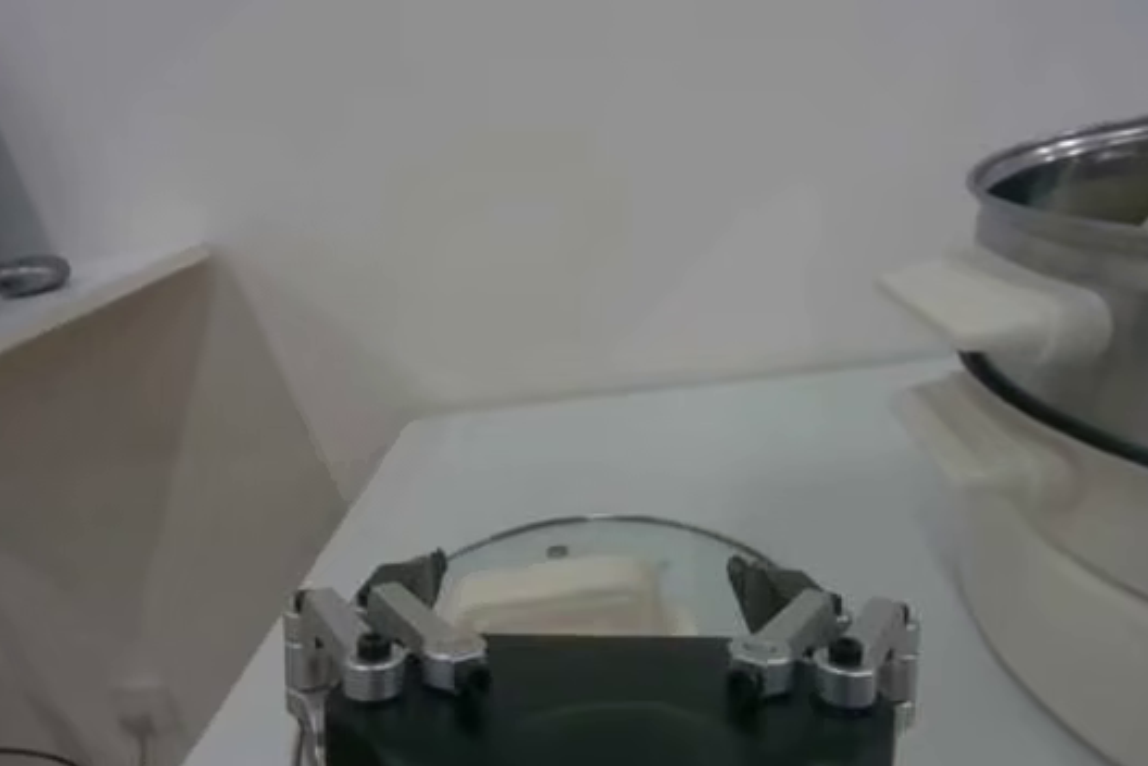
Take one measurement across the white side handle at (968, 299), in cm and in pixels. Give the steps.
Physical size ≈ 7.8 cm
Endpoints: (895, 272), (1101, 349)
Apparent size = √((1101 − 895)² + (349 − 272)²) = 220 px
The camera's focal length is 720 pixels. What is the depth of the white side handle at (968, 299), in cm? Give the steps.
Depth = focal length × physical size ÷ apparent size = 720 × 7.8 ÷ 220 = 25.5 cm
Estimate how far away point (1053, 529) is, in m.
0.268
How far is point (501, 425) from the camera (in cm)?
66.4
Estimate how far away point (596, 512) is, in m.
0.507
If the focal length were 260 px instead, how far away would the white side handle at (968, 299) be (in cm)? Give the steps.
Depth = focal length × physical size ÷ apparent size = 260 × 7.8 ÷ 220 = 9.2 cm
